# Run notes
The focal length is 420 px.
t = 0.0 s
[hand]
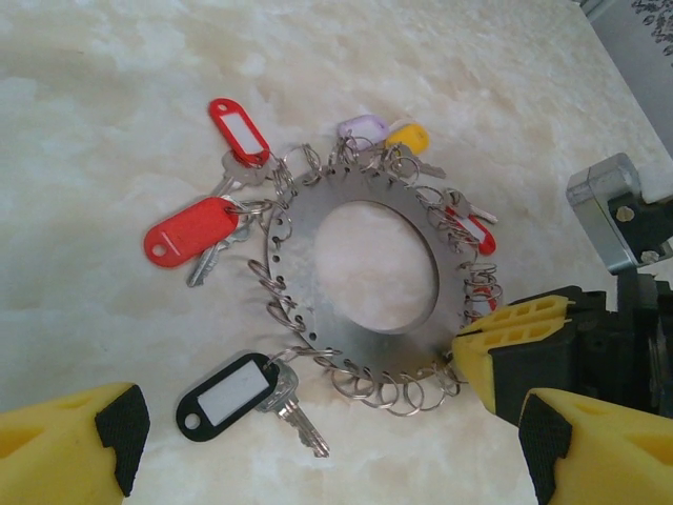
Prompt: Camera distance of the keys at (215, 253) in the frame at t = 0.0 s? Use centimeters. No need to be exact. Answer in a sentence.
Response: The z-distance from the camera to the keys at (215, 253) in the frame at t = 0.0 s is 21 cm.

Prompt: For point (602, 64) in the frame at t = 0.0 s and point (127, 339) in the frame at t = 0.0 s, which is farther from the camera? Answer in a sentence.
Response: Comparing how far point (602, 64) in the frame at t = 0.0 s and point (127, 339) in the frame at t = 0.0 s are from the camera, the farther is point (602, 64) in the frame at t = 0.0 s.

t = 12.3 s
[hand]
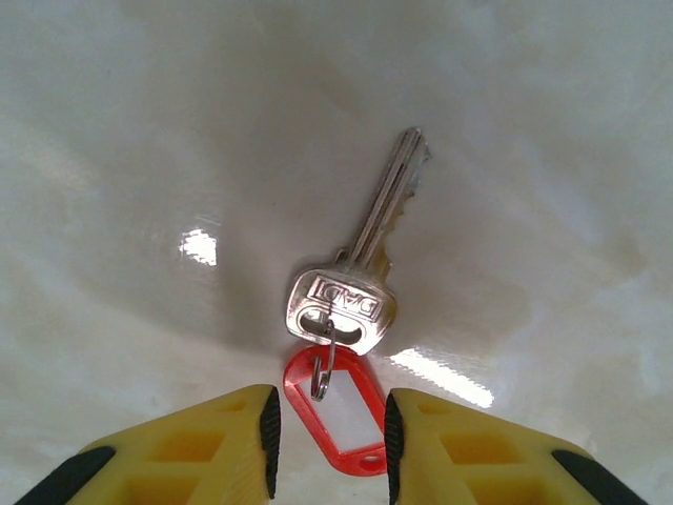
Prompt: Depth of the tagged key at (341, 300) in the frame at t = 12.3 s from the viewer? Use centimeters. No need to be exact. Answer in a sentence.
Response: The distance from the camera to the tagged key at (341, 300) in the frame at t = 12.3 s comes out to 9 cm.

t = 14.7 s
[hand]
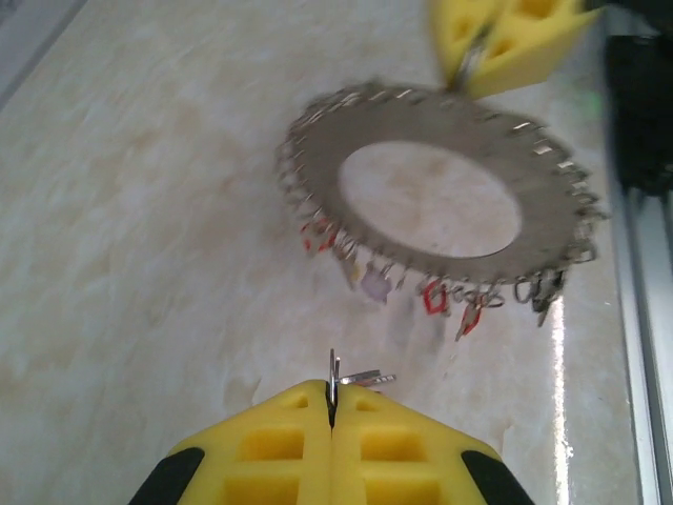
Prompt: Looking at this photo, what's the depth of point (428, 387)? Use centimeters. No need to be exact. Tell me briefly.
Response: Point (428, 387) is at a depth of 31 cm.

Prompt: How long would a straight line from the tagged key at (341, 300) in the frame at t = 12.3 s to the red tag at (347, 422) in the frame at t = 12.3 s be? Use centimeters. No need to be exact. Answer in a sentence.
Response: The direct distance between the tagged key at (341, 300) in the frame at t = 12.3 s and the red tag at (347, 422) in the frame at t = 12.3 s works out to 4 cm.

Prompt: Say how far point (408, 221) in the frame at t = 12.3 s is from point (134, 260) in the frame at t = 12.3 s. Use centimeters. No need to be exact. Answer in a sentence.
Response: A straight line from point (408, 221) in the frame at t = 12.3 s to point (134, 260) in the frame at t = 12.3 s would be 6 cm long.

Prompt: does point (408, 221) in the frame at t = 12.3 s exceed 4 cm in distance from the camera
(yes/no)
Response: yes

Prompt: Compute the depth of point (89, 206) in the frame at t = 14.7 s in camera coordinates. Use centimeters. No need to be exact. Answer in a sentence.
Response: Point (89, 206) in the frame at t = 14.7 s appears at a camera distance of 43 cm.

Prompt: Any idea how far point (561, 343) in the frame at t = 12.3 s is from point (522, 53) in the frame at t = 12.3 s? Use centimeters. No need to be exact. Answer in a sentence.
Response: The direct distance between point (561, 343) in the frame at t = 12.3 s and point (522, 53) in the frame at t = 12.3 s works out to 7 cm.

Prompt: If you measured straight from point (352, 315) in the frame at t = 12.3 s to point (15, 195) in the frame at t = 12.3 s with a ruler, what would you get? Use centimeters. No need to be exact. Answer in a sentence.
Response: Between point (352, 315) in the frame at t = 12.3 s and point (15, 195) in the frame at t = 12.3 s, the distance is 8 cm.

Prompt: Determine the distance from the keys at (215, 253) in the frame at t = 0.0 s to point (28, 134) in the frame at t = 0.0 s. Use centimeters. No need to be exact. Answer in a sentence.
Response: In the real scene, the keys at (215, 253) in the frame at t = 0.0 s and point (28, 134) in the frame at t = 0.0 s are separated by 10 cm, point to point.

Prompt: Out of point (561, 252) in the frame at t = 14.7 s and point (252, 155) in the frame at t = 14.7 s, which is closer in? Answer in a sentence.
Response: From the camera's viewpoint, the closer of point (561, 252) in the frame at t = 14.7 s and point (252, 155) in the frame at t = 14.7 s is point (561, 252) in the frame at t = 14.7 s.

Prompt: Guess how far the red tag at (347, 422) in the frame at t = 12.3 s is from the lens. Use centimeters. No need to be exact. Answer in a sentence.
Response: The estimated depth of the red tag at (347, 422) in the frame at t = 12.3 s from the camera is 11 cm.

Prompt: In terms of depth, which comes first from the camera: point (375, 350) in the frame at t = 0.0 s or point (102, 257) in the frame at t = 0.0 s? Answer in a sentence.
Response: Measured from the camera, the closer of point (375, 350) in the frame at t = 0.0 s and point (102, 257) in the frame at t = 0.0 s is point (102, 257) in the frame at t = 0.0 s.

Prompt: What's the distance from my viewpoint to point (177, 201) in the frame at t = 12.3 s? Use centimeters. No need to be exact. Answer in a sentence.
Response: The range from the camera to point (177, 201) in the frame at t = 12.3 s is 9 cm.

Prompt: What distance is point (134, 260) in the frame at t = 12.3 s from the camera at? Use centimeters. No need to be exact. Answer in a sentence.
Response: Measured from the camera, point (134, 260) in the frame at t = 12.3 s is 9 cm away.

